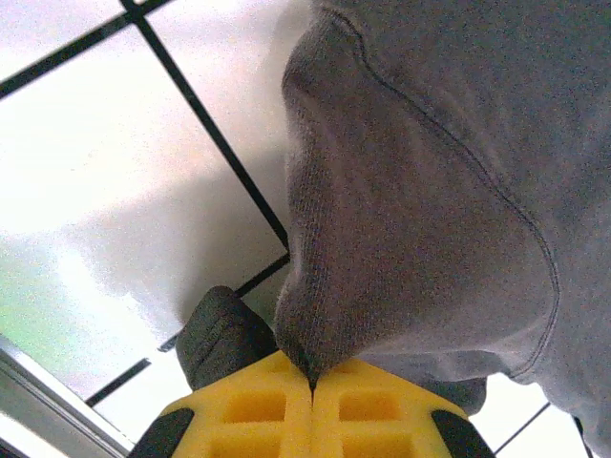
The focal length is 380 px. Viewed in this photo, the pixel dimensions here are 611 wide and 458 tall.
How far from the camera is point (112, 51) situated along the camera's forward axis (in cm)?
11.6

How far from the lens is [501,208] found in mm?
150

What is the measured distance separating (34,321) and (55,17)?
9.7cm

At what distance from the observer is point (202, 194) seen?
5.37 inches

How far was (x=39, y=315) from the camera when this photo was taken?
12.8 cm

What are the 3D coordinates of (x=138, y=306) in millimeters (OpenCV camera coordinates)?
(-61, 28, 139)

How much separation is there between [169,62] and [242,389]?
0.105m

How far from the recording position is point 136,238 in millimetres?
133

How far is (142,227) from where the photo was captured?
5.21 inches

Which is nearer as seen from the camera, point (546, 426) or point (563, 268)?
point (563, 268)

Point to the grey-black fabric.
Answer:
(429, 192)

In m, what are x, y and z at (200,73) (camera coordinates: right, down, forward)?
(-0.035, -0.053, 0.127)

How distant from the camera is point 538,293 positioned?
162 millimetres

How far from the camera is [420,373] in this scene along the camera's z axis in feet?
0.535

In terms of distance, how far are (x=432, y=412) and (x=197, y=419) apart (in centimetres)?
3.9

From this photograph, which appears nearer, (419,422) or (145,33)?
(419,422)

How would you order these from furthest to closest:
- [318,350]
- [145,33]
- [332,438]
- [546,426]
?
[546,426], [145,33], [318,350], [332,438]

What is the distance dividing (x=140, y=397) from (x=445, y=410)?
127 mm
